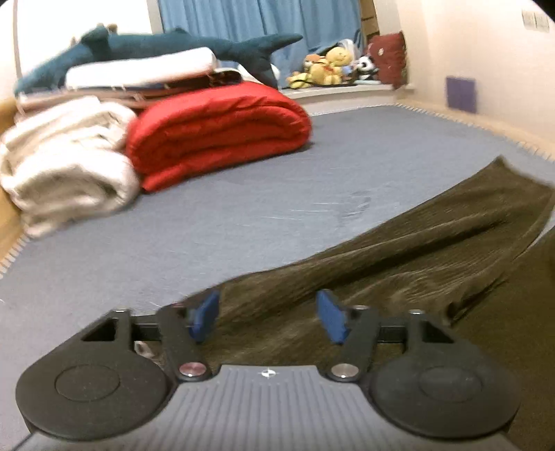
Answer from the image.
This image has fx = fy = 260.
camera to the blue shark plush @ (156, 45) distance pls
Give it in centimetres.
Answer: 69.4
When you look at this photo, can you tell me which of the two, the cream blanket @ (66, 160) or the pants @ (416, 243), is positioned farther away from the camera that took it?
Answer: cream blanket
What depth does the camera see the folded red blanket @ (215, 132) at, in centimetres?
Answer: 71.8
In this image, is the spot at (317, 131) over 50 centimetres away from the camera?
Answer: yes
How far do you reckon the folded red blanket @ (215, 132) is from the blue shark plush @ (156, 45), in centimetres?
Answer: 46.7
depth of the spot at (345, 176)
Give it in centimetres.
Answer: 61.3
